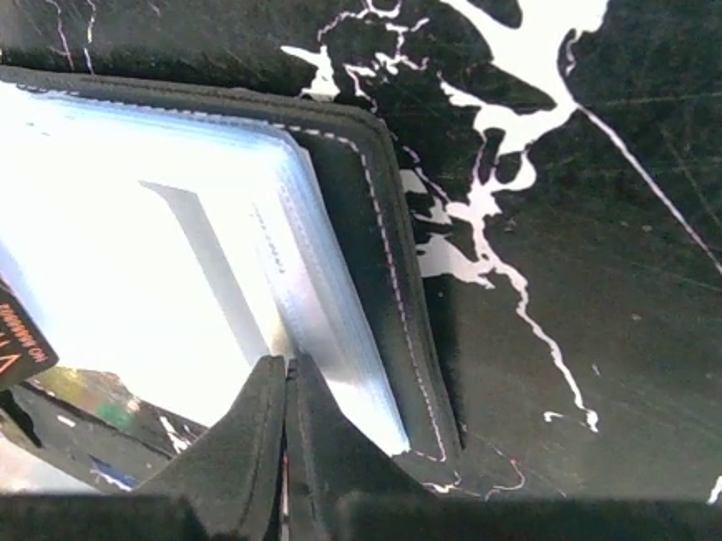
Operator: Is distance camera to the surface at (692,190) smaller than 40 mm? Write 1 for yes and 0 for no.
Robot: 0
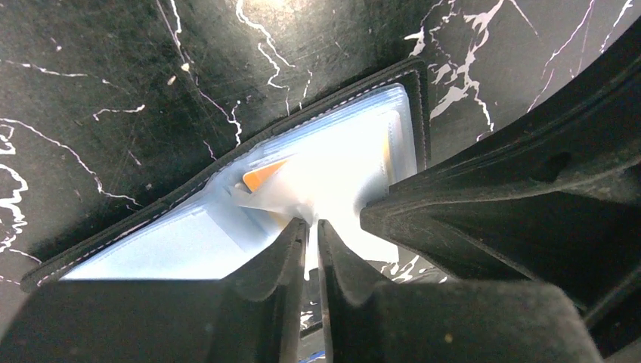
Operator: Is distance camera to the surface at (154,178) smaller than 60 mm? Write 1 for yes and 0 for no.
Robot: 0
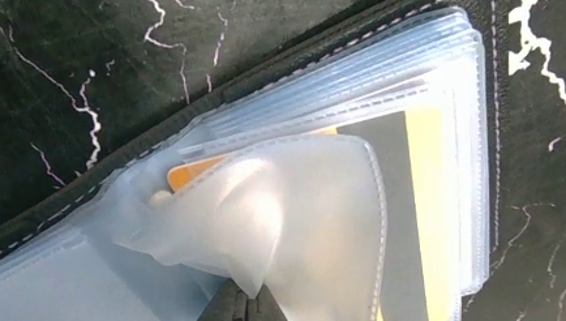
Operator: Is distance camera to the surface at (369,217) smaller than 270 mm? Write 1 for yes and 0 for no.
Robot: 1
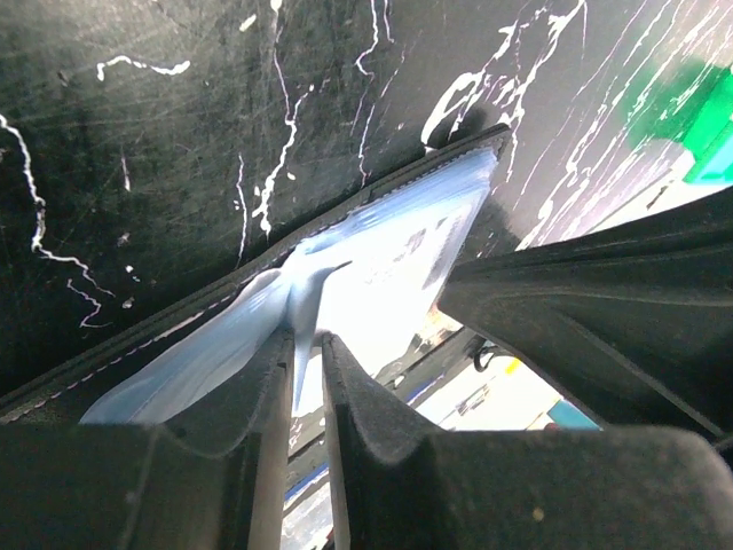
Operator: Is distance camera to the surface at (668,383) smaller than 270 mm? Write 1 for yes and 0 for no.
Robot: 1
